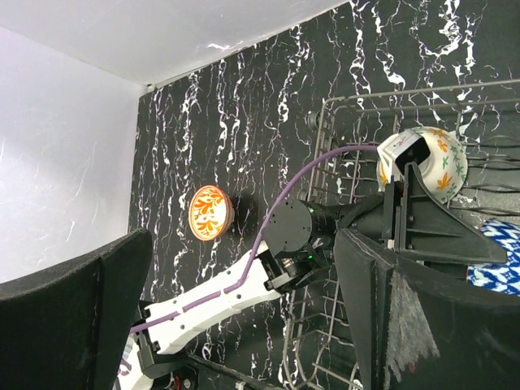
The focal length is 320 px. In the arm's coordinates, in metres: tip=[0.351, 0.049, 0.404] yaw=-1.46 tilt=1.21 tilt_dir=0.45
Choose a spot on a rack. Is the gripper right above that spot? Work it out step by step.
Rack: pixel (479, 111)
Spot straight below the gripper: (430, 253)
Offset right in the image: about 0.081 m
Offset up in the image: about 0.186 m
Image right, in the arm's axes = (cos(yaw), sin(yaw)) = (cos(-1.46), sin(-1.46)) = (0.111, -0.994)
Image up, in the arm's axes = (-sin(yaw), cos(yaw)) = (0.994, 0.111)
Move = offset right * image right + offset up * image up = 0.081 * (0.111, -0.994) + 0.186 * (0.994, 0.111) = (0.194, -0.060) m
Goal = tip + move = (0.351, 0.049) + (0.194, -0.060) = (0.545, -0.011) m
Distance to move = sqrt(0.194^2 + (-0.060)^2) = 0.203 m
Lined up (within 0.02 m)? 0.203 >= 0.02, so no
